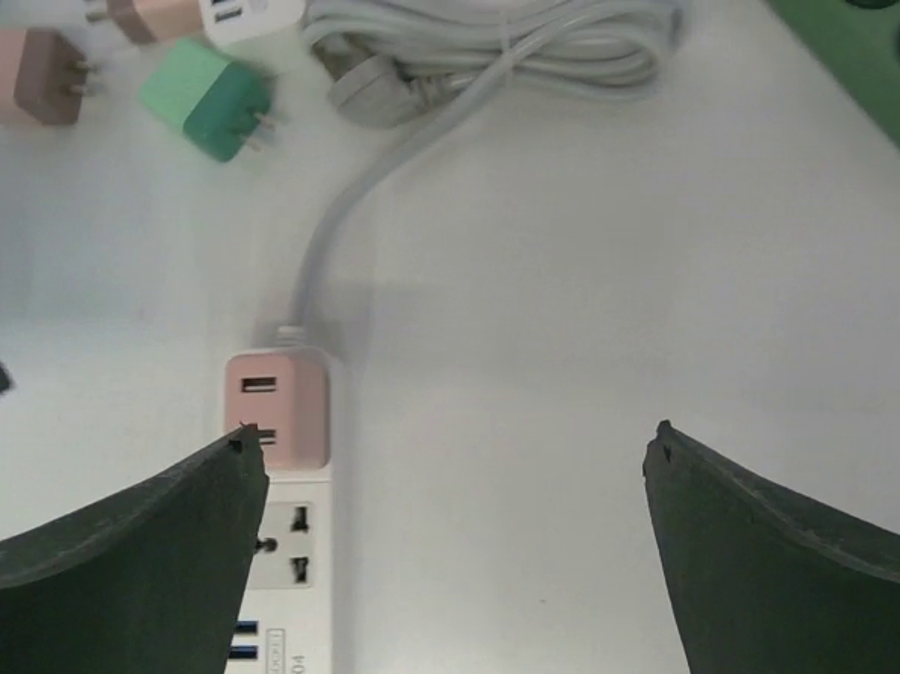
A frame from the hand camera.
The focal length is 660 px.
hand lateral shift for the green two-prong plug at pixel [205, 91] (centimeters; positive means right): -12
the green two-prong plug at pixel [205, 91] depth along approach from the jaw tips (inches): 8
